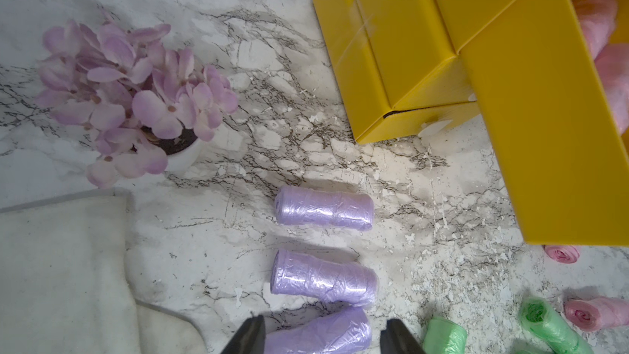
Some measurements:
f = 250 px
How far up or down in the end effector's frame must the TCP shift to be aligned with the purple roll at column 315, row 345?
down: 12.4 cm

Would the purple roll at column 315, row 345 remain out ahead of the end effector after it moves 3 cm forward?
yes

